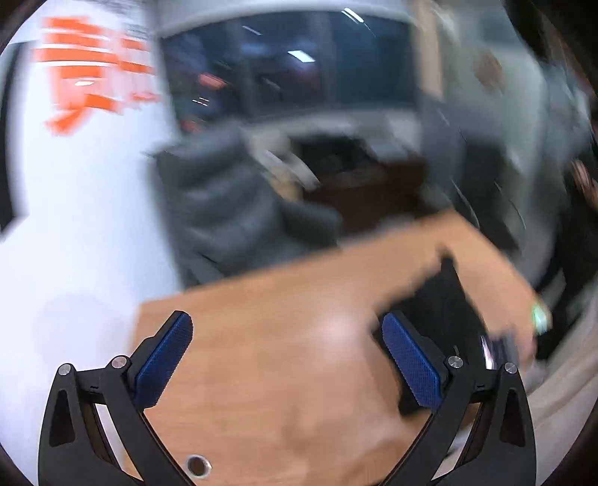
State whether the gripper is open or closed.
Open

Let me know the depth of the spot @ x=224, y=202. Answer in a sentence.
The distance between the lens and the spot @ x=224, y=202 is 1.070 meters.

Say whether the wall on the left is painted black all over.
No, it's mostly white.

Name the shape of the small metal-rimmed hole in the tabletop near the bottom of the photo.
Round

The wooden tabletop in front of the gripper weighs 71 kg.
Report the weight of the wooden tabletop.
71 kg

